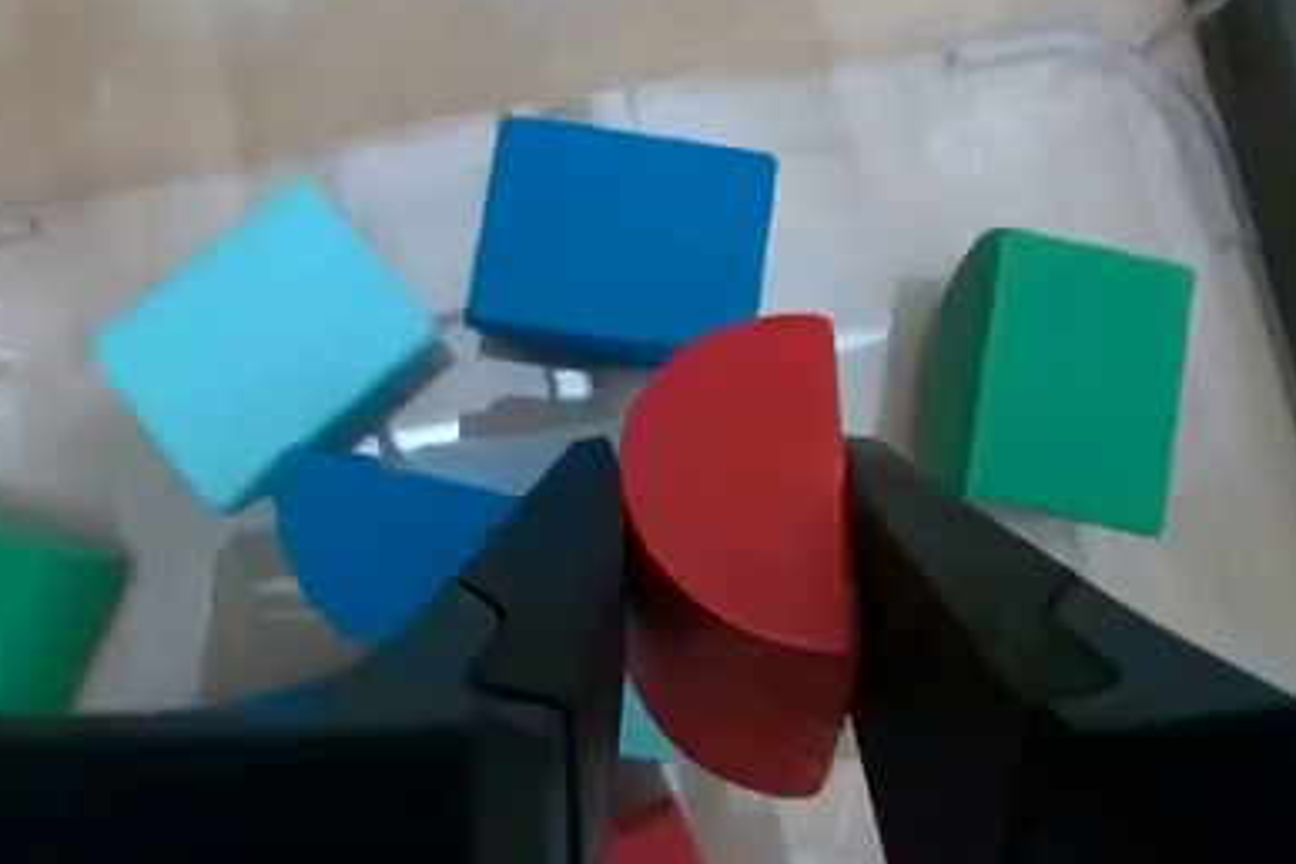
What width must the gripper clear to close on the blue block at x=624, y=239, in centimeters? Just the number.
3.7

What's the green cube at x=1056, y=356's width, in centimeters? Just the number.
3.5

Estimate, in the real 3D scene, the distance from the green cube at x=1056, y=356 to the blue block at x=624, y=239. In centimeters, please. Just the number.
6.1

